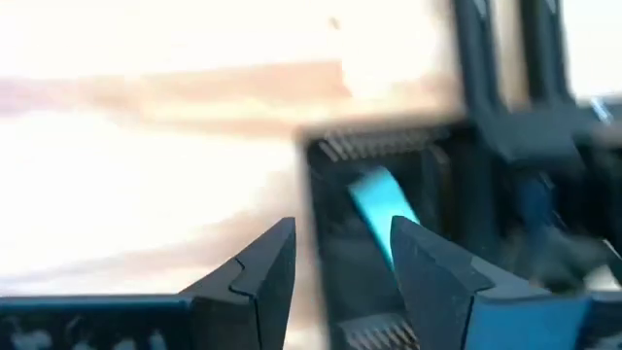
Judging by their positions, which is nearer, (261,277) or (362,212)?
(261,277)

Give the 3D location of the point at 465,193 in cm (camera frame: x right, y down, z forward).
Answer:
(10.4, 1.3, 21.9)

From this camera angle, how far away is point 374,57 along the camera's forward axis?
9.35 inches

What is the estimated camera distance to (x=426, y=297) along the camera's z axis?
0.078 meters

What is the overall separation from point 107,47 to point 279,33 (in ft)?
0.401

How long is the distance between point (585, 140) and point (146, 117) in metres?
0.313

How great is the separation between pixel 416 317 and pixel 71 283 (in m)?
0.241

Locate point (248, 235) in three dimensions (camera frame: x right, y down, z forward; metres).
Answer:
(-0.050, 0.044, 0.231)

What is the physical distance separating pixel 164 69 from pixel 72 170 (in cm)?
9.6

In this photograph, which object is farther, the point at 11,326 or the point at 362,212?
the point at 362,212

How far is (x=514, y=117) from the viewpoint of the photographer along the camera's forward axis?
0.218m

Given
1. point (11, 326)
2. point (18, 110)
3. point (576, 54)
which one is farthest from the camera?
point (576, 54)

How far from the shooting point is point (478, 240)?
8.59 inches

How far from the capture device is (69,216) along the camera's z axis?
0.217 metres

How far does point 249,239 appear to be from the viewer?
0.231m

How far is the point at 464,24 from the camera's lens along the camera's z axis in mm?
233

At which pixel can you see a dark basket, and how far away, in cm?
(321, 194), 23.5 cm

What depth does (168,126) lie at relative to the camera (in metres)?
0.225
